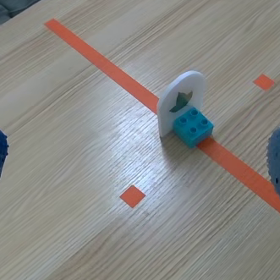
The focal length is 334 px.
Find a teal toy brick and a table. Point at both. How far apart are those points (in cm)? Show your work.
Teal toy brick: at (193, 125), depth ~ 36.7 cm
Table: at (33, 256), depth ~ 33.8 cm
Gap across the image ~ 21.6 cm
Depth gap = 36.7 - 33.8 = 2.9 cm
Straight-line distance = sqrt(gap across the image**2 + depth gap**2) = sqrt(21.6**2 + 2.9**2) = 21.8 cm
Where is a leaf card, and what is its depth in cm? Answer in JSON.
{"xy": [183, 96], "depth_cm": 34.9}
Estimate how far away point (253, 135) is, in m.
0.37
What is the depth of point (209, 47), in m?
0.46
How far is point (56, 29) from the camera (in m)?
0.54
